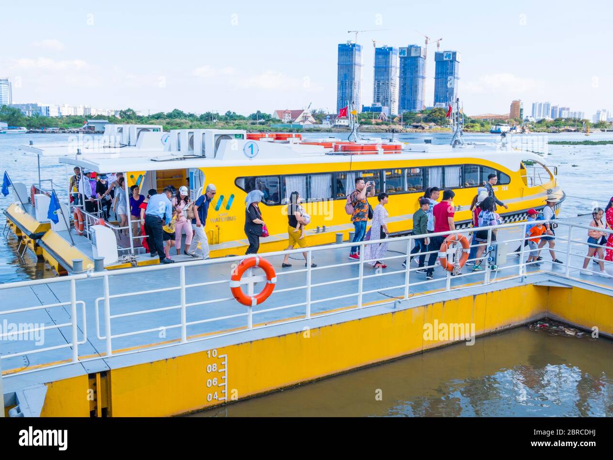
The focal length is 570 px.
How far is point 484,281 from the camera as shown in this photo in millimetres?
9715

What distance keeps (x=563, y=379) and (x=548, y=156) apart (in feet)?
237

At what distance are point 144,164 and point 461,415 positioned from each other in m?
6.81

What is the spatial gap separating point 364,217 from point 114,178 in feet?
22.2

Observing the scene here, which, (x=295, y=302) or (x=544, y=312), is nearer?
(x=295, y=302)

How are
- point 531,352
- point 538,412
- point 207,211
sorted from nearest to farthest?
point 538,412
point 531,352
point 207,211

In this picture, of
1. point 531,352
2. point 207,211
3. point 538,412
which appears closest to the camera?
point 538,412

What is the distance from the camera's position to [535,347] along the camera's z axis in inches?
375

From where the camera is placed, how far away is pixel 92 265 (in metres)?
10.5

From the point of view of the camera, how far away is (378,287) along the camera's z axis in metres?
9.33

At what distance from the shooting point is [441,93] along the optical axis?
69.3 m

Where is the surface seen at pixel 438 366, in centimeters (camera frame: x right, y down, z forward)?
(202, 209, 873)

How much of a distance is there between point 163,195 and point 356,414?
5.18 metres

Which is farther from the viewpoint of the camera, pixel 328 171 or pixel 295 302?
pixel 328 171

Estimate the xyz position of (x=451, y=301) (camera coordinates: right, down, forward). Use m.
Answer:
(2.28, 1.12, 9.00)

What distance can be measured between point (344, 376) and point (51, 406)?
3.90 m

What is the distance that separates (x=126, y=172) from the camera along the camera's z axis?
37.3ft

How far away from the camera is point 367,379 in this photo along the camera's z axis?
8186mm

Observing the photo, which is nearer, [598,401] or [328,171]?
[598,401]

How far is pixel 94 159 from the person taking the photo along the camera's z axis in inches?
462

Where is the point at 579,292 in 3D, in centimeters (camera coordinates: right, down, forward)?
(476, 109, 999)

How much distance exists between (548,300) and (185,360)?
274 inches

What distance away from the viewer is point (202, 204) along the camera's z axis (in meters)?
10.8
